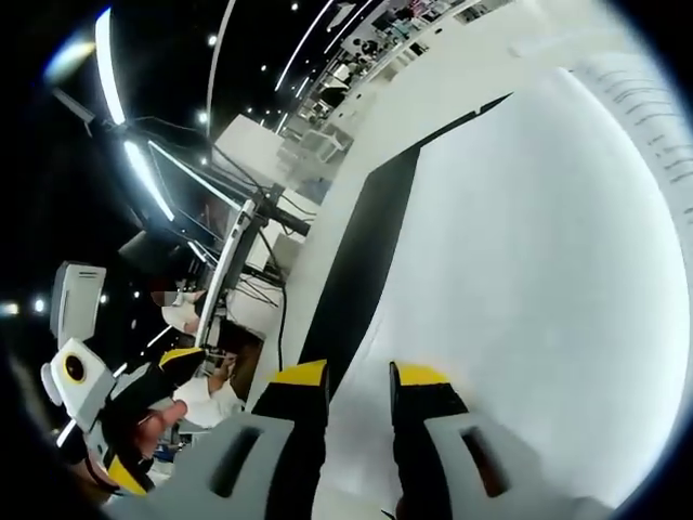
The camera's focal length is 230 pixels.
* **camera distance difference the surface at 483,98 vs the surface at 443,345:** 6 cm
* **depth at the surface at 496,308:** 9 cm
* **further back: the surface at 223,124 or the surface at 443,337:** the surface at 223,124
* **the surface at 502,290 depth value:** 9 cm
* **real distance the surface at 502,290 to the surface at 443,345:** 4 cm
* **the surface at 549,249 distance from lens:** 7 cm
